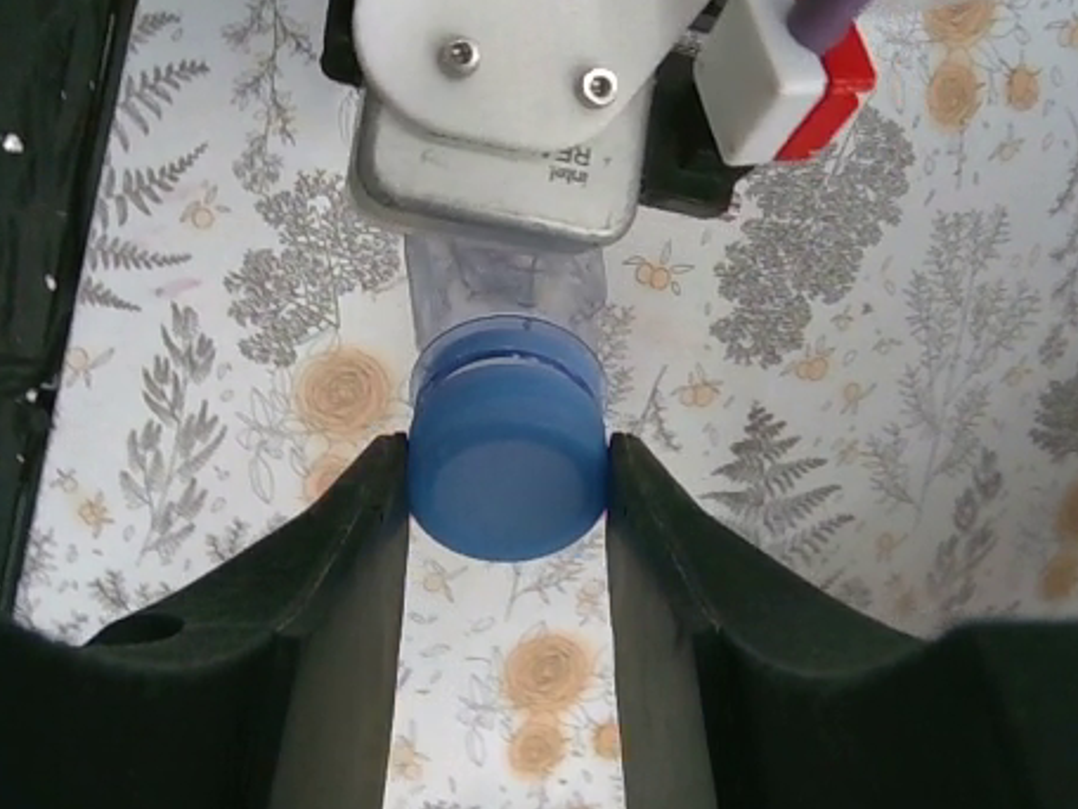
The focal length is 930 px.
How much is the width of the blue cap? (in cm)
Roughly 3.0 cm.
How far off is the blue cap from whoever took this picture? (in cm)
Roughly 13.7 cm.
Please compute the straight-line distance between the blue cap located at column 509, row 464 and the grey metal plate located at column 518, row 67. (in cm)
Roughly 5.7 cm.
